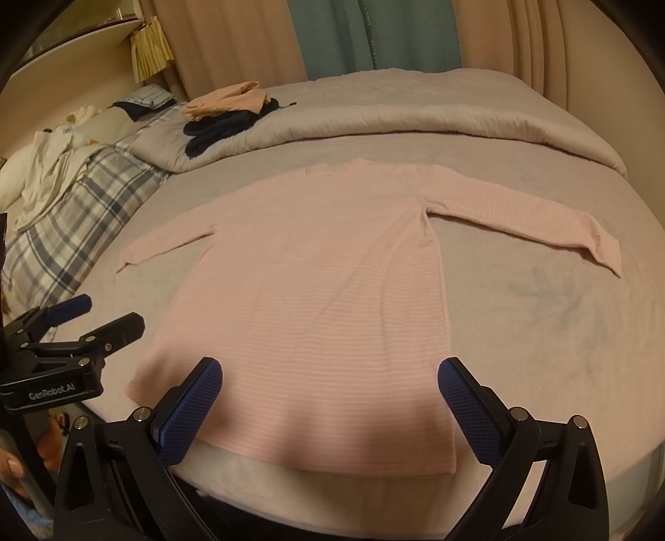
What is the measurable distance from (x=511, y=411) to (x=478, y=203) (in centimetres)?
35.9

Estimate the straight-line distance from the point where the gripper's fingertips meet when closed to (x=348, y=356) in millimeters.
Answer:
110

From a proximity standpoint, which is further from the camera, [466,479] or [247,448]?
[247,448]

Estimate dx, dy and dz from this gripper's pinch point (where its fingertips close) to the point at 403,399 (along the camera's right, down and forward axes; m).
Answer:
(0.060, 0.060, 0.068)

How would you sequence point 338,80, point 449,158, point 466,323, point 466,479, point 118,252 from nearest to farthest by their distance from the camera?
point 466,479 → point 466,323 → point 449,158 → point 118,252 → point 338,80

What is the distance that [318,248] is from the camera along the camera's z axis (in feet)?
1.10

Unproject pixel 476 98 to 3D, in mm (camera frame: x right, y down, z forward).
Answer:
(429, -559, 520)

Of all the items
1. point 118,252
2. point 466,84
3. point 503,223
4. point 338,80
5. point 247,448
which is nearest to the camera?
point 247,448

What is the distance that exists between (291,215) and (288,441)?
1.068ft

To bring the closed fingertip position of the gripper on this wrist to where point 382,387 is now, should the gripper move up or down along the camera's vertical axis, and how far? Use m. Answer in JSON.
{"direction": "down", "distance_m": 0.051}

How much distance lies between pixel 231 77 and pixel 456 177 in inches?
56.56

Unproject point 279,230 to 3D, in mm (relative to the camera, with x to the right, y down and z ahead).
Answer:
(-80, -86, 383)

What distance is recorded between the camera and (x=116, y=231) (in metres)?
0.60

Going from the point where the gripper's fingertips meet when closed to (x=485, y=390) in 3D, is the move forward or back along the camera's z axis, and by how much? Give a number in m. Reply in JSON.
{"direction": "back", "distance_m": 0.055}

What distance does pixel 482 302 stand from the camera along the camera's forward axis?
0.779 feet

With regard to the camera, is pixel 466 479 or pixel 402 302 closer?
pixel 466 479

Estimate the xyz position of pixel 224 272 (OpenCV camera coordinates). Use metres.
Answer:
(-0.157, -0.019, 0.350)

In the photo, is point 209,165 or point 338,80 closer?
point 209,165

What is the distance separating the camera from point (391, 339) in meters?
0.24

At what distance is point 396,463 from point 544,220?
382mm

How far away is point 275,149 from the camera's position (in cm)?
64.6

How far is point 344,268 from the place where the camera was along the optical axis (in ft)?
1.00

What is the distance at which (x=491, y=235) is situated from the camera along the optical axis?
0.956ft

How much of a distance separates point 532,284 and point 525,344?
82 millimetres

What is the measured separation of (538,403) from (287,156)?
67.8 centimetres

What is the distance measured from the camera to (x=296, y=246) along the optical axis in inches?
13.72

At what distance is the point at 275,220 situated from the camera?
40.5cm
